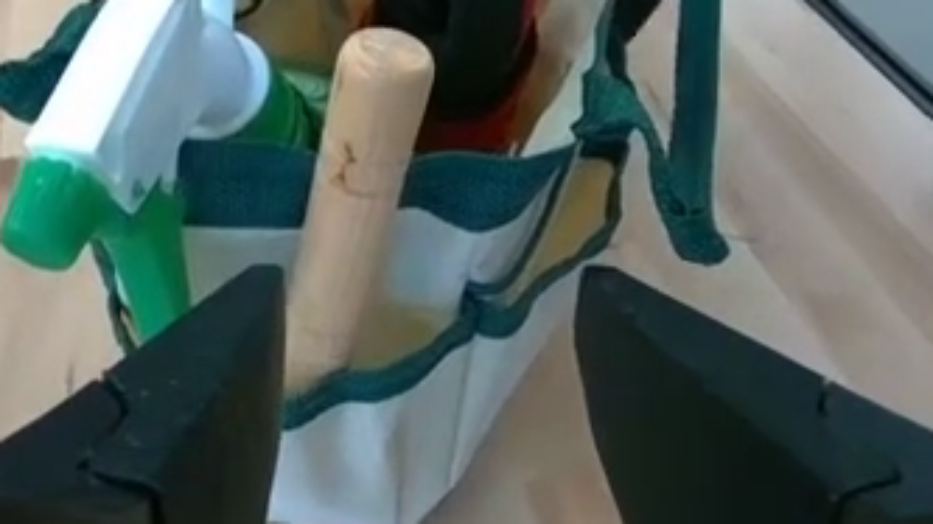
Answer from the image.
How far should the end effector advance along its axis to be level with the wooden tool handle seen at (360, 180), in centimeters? 7.1
